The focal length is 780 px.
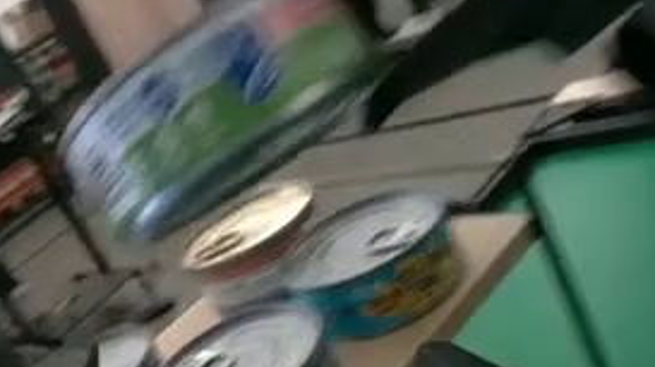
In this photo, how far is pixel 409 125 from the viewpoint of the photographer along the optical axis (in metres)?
3.846

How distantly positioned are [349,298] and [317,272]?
0.025m

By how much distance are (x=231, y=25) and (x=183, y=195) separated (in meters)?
0.040

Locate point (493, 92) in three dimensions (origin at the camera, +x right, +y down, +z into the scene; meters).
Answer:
(0.718, -0.403, 3.720)

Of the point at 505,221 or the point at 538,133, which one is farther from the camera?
the point at 538,133

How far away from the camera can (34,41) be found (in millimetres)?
4991

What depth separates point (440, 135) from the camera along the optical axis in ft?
11.579

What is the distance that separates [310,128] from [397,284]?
18.5 cm

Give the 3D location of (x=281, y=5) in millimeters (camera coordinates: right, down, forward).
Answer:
(-11, -40, 180)

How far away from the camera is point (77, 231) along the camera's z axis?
11.600 ft

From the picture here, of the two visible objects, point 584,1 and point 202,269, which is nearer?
point 584,1

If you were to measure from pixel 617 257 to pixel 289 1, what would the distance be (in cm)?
48.8

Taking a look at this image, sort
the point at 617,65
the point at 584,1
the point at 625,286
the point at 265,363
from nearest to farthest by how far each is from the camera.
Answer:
1. the point at 584,1
2. the point at 617,65
3. the point at 265,363
4. the point at 625,286

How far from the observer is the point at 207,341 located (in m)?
0.361

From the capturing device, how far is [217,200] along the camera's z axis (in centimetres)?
17.8

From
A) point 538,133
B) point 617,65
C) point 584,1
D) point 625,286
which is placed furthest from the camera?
point 538,133

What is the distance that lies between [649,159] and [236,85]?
0.620m

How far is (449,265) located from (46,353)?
314.1cm

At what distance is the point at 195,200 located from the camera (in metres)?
0.175

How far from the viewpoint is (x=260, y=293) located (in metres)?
0.413

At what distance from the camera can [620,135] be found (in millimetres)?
777

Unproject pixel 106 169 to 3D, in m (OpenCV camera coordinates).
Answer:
(-0.054, -0.004, 0.183)

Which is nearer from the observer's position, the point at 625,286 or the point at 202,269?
the point at 202,269
